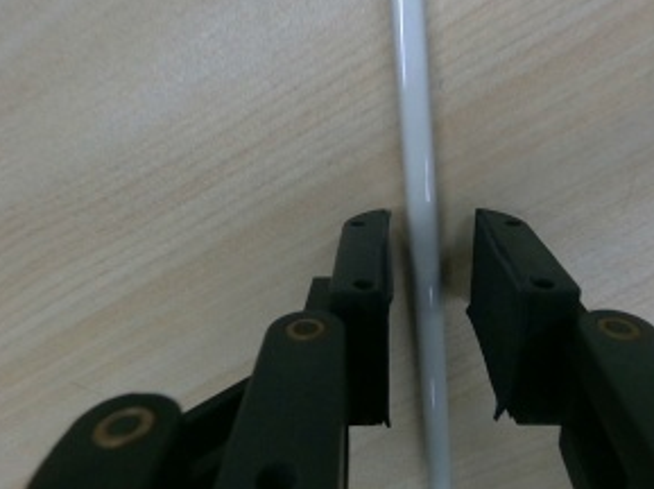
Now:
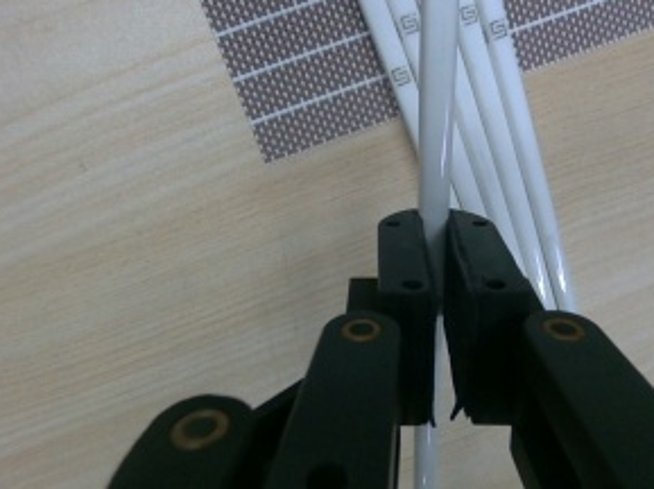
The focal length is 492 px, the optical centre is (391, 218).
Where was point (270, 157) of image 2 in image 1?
out of view
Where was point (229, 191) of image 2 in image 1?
out of view
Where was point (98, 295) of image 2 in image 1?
[155, 69]
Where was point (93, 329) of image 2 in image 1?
[157, 122]
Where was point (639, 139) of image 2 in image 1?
out of view
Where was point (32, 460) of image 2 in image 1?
[112, 325]
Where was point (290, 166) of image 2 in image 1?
out of view
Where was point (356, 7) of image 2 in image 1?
out of view
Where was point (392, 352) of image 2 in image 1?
on the gripper
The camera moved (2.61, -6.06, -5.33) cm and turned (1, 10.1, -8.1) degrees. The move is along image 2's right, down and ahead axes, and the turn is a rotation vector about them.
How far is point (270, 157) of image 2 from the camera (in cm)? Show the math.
In image 1: out of view, so can't triangulate
Depth ≈ 14.4 cm
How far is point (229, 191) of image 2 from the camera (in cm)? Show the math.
In image 1: out of view, so can't triangulate
Depth ≈ 14.5 cm
